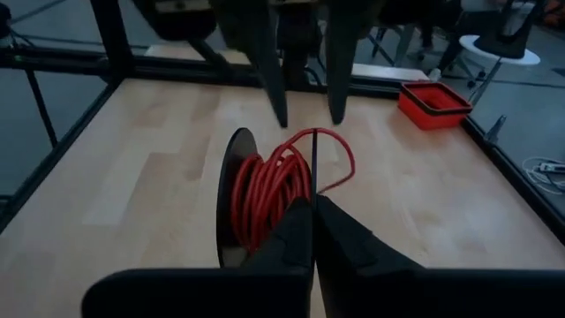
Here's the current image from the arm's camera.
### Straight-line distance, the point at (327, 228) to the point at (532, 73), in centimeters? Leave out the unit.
445.3

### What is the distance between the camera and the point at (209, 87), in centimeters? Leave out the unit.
61.3

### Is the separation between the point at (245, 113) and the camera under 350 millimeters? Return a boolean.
false

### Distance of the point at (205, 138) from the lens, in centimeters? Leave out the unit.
48.5

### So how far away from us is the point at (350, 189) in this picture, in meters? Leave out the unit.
0.437

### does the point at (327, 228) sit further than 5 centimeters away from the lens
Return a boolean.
true

